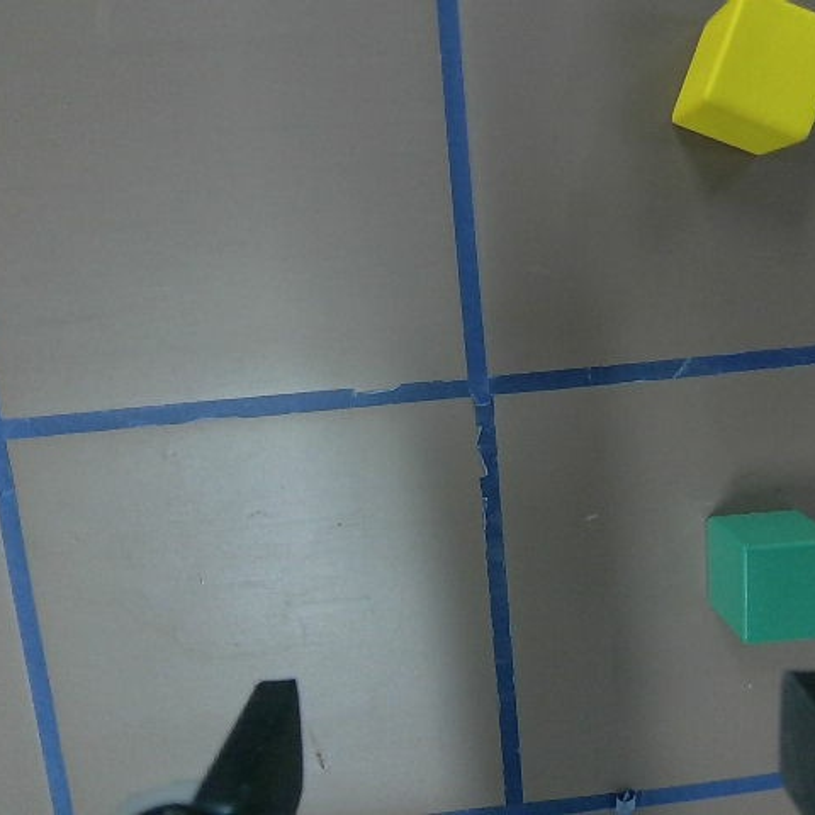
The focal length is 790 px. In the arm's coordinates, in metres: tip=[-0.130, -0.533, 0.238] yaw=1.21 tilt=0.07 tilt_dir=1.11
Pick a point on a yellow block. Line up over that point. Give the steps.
Yellow block: at (753, 92)
Going straight down, the gripper lands at: (468, 467)
Offset right in the image ≈ 0.121 m
Offset up in the image ≈ 0.166 m
Image right, in the arm's axes = (cos(yaw), sin(yaw)) = (cos(1.21), sin(1.21)) = (0.353, 0.936)
Image up, in the arm's axes = (-sin(yaw), cos(yaw)) = (-0.936, 0.353)
Move = offset right · image right + offset up · image up = 0.121 · (0.353, 0.936) + 0.166 · (-0.936, 0.353) = (-0.113, 0.172) m
Goal = tip + move = (-0.130, -0.533) + (-0.113, 0.172) = (-0.243, -0.361) m
Distance to move = √((-0.113)² + 0.172²) = 0.206 m
Lined up already (within 0.02 m)? 0.206 ≥ 0.02, so no
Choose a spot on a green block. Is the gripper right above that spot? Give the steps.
Green block: at (771, 561)
Going straight down, the gripper lands at: (468, 467)
Offset right in the image ≈ 0.137 m
Offset up in the image ≈ -0.040 m
Image right, in the arm's axes = (cos(yaw), sin(yaw)) = (cos(1.21), sin(1.21)) = (0.353, 0.936)
Image up, in the arm's axes = (-sin(yaw), cos(yaw)) = (-0.936, 0.353)
Move = offset right · image right + offset up · image up = 0.137 · (0.353, 0.936) + (-0.040) · (-0.936, 0.353) = (0.086, 0.114) m
Goal = tip + move = (-0.130, -0.533) + (0.086, 0.114) = (-0.044, -0.419) m
Distance to move = √(0.086² + 0.114²) = 0.143 m
Lined up (within 0.02 m)? 0.143 ≥ 0.02, so no
